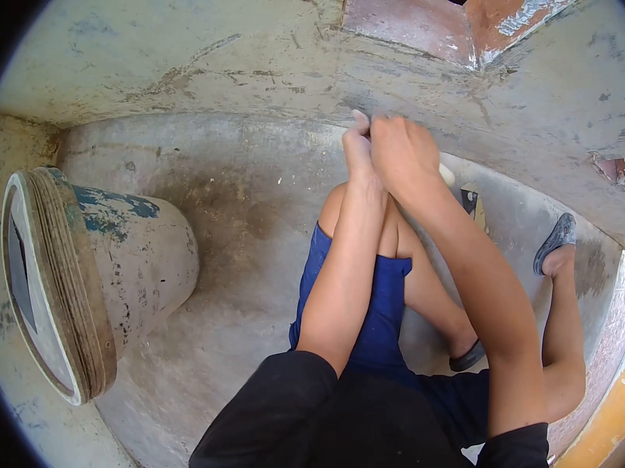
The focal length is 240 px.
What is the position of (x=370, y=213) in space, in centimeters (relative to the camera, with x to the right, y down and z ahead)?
(7.8, -2.7, 31.5)

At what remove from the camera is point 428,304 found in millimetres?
429

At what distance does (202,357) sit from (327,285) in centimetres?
43.5

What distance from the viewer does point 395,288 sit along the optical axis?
0.379 m

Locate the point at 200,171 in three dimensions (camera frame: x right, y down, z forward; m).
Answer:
(-0.249, -0.136, 0.478)

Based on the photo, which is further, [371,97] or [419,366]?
[419,366]

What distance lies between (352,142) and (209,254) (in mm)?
370

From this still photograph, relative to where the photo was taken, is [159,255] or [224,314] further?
[224,314]

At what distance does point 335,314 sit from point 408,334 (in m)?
0.305

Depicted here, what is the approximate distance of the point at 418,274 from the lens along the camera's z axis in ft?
1.334

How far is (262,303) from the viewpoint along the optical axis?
49.9 cm

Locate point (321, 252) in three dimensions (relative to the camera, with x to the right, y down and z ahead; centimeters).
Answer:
(1.3, 2.8, 37.2)

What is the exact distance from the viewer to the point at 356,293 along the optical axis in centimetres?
32.0

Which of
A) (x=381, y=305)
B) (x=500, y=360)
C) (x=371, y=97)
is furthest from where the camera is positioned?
(x=381, y=305)

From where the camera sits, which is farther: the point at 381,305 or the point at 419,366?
the point at 419,366

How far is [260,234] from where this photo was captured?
0.481 m

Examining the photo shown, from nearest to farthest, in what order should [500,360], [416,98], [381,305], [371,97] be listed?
[500,360] → [416,98] → [371,97] → [381,305]

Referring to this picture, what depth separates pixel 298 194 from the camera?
47.7 cm

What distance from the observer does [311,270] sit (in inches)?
15.36

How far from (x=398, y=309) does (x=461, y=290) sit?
0.582ft

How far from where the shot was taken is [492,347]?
0.693 feet

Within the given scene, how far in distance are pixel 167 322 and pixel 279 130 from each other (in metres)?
0.537

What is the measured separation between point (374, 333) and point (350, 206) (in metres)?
0.222
